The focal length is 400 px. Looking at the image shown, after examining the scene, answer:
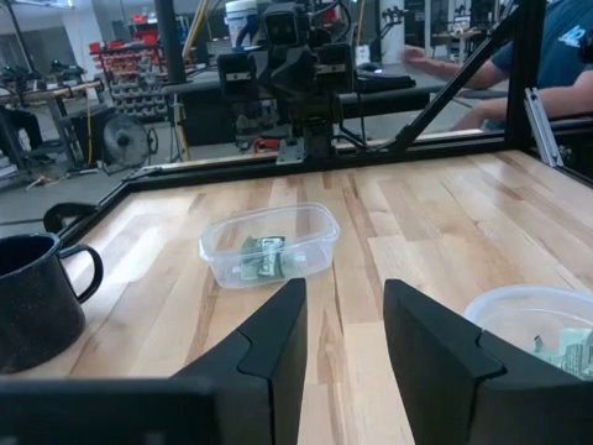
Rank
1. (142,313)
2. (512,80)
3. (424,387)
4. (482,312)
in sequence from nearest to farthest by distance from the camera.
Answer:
(424,387)
(482,312)
(142,313)
(512,80)

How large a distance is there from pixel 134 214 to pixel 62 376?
32.4 cm

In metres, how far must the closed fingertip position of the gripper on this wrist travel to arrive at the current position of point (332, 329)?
0.221

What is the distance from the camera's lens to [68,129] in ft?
10.462

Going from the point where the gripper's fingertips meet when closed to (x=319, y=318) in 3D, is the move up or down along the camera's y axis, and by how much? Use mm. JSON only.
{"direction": "down", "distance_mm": 59}

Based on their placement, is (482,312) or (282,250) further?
(282,250)

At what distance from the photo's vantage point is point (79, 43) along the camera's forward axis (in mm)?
3733

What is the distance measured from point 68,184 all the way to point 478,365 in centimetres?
350.8

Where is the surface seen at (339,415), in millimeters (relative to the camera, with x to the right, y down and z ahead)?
(28, 124, 254)

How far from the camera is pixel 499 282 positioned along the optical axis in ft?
1.134

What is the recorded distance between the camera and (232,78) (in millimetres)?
550

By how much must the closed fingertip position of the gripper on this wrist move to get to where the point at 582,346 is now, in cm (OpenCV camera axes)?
(18.3, 6.5, 15.6)

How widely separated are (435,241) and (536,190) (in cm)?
18.9

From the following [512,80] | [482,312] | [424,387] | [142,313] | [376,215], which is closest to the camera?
[424,387]

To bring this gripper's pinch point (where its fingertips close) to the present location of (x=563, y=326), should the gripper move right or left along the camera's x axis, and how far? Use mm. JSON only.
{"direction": "right", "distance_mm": 187}

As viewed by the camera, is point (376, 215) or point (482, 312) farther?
point (376, 215)

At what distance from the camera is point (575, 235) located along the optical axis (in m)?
0.396

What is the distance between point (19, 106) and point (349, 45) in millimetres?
3709

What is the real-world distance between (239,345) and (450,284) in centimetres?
31.9

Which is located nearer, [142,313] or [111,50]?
[142,313]

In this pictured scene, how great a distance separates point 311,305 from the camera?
0.349 meters

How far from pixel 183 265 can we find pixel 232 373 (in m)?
0.394

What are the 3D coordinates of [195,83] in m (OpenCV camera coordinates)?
(-0.247, -0.342, 0.994)

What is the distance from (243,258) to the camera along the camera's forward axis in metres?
0.409

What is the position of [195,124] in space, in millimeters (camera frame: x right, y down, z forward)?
(-266, -260, 1072)

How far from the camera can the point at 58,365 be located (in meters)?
0.326

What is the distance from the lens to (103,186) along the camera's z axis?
296.6 centimetres
